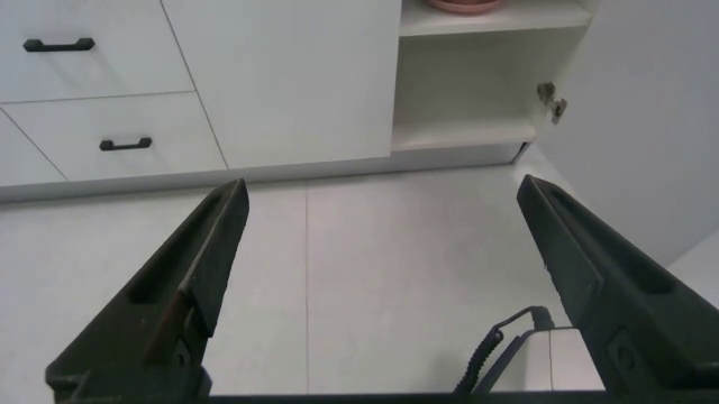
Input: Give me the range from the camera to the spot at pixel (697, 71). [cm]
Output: 52 centimeters
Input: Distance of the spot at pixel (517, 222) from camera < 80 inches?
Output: yes
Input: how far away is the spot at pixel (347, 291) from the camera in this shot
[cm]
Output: 78 centimeters
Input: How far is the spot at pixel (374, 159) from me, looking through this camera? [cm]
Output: 94 centimeters
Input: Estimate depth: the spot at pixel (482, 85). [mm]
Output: 1037 millimeters
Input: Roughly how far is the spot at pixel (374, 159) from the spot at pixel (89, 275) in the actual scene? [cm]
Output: 71 centimeters
